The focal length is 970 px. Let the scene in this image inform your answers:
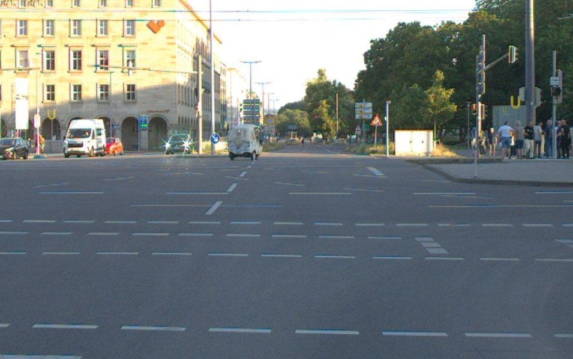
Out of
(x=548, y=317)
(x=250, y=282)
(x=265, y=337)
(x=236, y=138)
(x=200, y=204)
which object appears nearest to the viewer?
(x=265, y=337)

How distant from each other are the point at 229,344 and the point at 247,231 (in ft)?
25.1

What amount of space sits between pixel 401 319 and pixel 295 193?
14538 millimetres

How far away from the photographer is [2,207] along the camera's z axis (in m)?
19.3

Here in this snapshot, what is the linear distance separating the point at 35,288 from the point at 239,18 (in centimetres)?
2963

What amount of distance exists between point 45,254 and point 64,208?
6.66m

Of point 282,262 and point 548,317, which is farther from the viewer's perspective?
point 282,262

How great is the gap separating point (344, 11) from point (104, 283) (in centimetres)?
2726

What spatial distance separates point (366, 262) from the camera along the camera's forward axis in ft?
38.5

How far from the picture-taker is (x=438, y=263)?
1172cm

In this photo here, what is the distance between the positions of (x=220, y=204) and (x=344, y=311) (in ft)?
37.3

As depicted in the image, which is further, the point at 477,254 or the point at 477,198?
the point at 477,198

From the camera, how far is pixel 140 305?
877cm

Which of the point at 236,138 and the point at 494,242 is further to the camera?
the point at 236,138

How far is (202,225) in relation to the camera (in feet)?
52.1

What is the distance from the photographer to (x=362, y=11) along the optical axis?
3591 cm

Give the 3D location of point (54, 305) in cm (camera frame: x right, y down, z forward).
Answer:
(-207, 107, 880)

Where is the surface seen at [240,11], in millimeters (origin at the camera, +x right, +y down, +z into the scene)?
(-1712, -5928, 35709)

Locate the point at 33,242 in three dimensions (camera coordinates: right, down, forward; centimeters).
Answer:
(-352, 83, 1364)

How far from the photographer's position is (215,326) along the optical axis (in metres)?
7.94

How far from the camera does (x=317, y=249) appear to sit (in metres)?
12.8

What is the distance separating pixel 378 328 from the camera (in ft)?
26.0

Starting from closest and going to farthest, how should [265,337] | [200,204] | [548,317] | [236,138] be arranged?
[265,337], [548,317], [200,204], [236,138]
